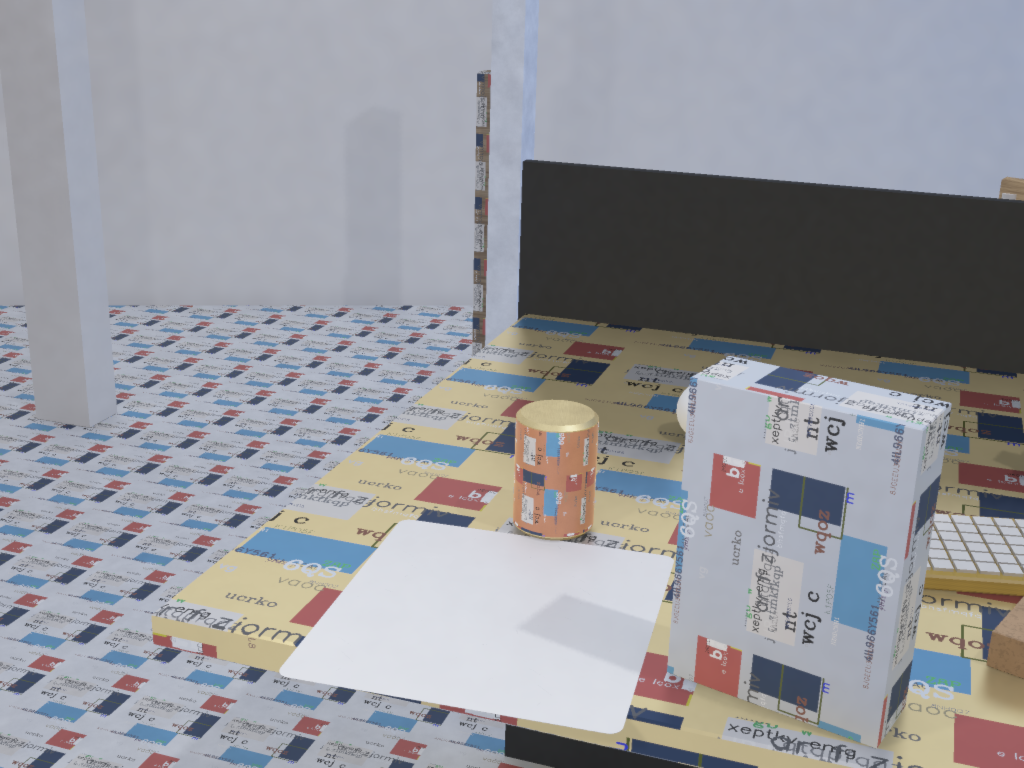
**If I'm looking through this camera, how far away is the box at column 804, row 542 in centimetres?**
83

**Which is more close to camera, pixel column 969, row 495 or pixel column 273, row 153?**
pixel column 969, row 495

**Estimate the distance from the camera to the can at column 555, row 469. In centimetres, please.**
110

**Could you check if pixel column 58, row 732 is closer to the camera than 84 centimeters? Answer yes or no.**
no

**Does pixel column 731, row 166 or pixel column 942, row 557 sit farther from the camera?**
pixel column 731, row 166

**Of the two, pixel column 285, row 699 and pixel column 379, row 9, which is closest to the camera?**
pixel column 285, row 699

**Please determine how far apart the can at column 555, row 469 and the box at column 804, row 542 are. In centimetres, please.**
31

